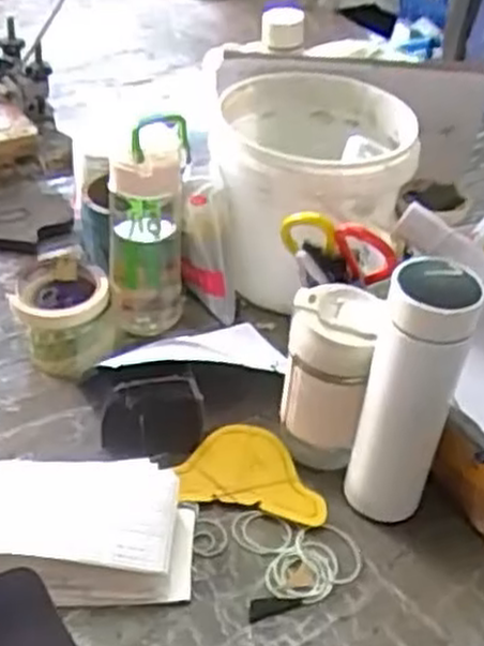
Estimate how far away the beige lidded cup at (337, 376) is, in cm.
70.0
